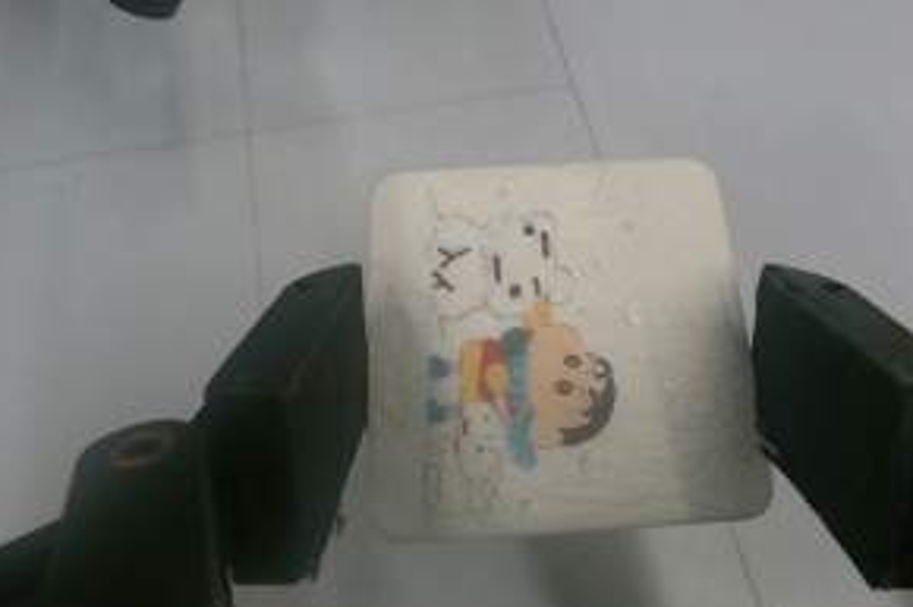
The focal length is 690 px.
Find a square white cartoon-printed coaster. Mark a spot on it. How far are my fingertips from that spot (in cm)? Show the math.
Where the fingertips would meet: at (553, 315), depth ≈ 11.2 cm
Square white cartoon-printed coaster: at (561, 391), depth ≈ 8.6 cm
Forward = object depth - fingertip depth = 8.6 - 11.2 = -2.6 cm
Right of the fingertips ≈ -0.1 cm
Down from the fingertips ≈ 0.8 cm
Total distance = sqrt(forward^2 + right^2 + down^2) = sqrt((-2.6)^2 + (-0.1)^2 + 0.8^2) = 2.7 cm
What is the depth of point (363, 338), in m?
0.09
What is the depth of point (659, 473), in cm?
8.3
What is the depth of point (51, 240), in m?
0.17
